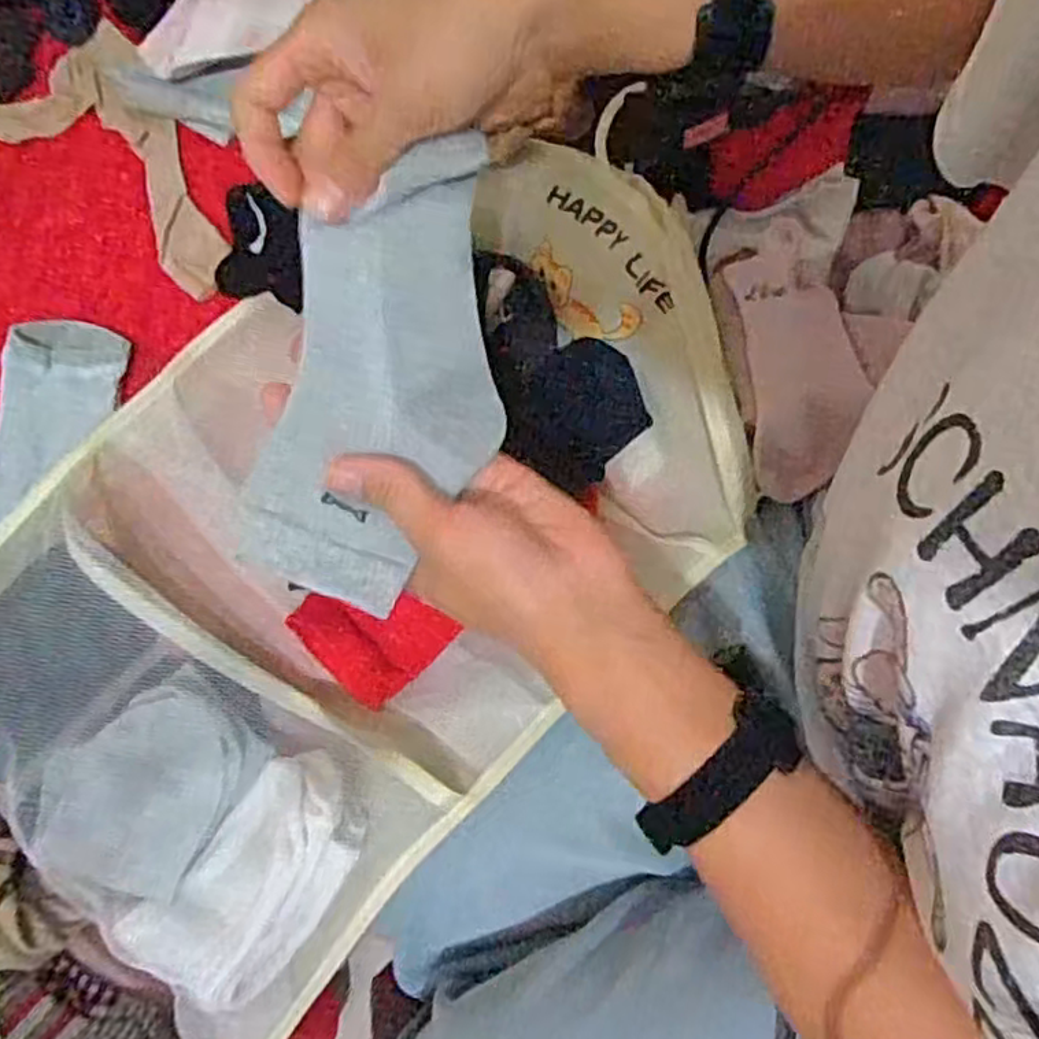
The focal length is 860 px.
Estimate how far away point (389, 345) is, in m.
0.365
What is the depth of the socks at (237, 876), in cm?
46.9
